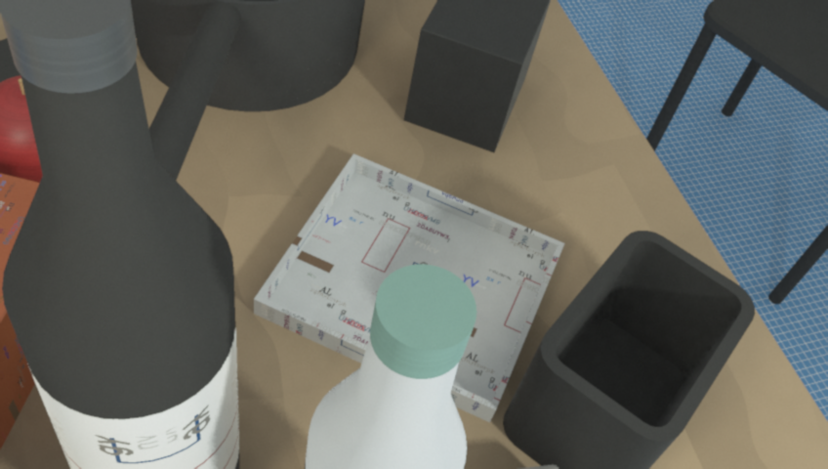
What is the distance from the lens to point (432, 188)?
0.57 meters

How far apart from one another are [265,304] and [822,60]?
132.0 cm

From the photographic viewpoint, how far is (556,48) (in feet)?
2.31

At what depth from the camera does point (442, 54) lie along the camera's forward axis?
0.57m

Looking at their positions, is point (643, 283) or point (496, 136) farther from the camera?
point (496, 136)

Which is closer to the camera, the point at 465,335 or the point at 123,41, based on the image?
the point at 123,41

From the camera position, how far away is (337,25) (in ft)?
1.93

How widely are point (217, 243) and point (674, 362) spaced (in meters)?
0.33

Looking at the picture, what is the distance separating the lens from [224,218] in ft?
1.81

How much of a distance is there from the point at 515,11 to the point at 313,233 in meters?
0.20

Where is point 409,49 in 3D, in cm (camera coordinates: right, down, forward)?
(-0.3, -14.4, 67.9)

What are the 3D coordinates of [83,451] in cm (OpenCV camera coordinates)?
(-12.7, 8.3, 33.5)

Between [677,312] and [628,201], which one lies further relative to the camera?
[628,201]

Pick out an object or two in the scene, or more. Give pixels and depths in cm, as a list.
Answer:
- bottle (115, 259): 25.9 cm
- tray (394, 234): 56.1 cm

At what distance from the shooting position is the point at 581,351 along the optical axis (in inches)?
20.75

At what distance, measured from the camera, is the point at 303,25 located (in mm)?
565

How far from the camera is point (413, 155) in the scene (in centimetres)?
61.0

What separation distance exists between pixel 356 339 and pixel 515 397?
0.10 metres
